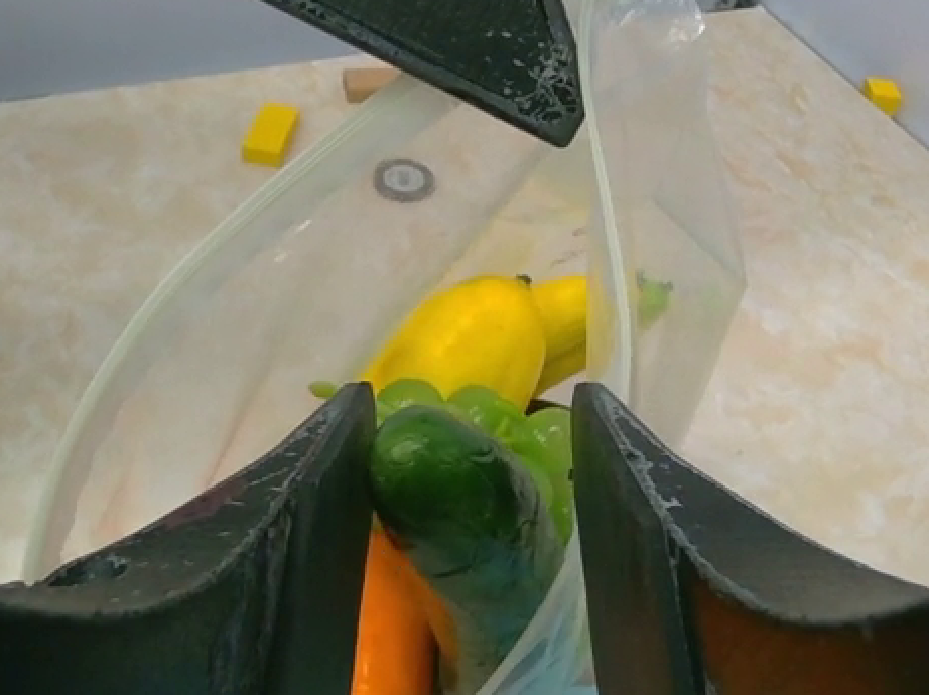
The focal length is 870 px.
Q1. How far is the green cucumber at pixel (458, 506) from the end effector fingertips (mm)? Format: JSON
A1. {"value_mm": 20}

